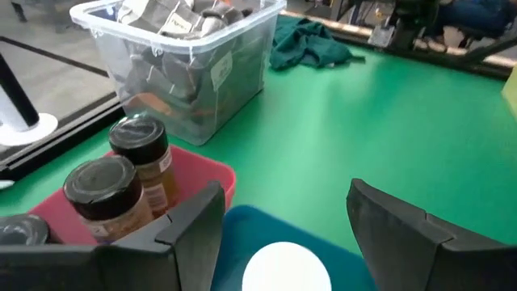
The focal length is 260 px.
What distance is the red tray near (x=198, y=170) from the robot's fingertips? Round it. Don't use digits. Seventeen centimetres.
What distance is the blue tray near (x=254, y=229) from the robot's fingertips? Round it. Don't use digits. Thirteen centimetres.
What distance is the black-lidded spice jar near (x=102, y=189) from the robot's fingertips? Round it. Don't use digits. Thirteen centimetres.
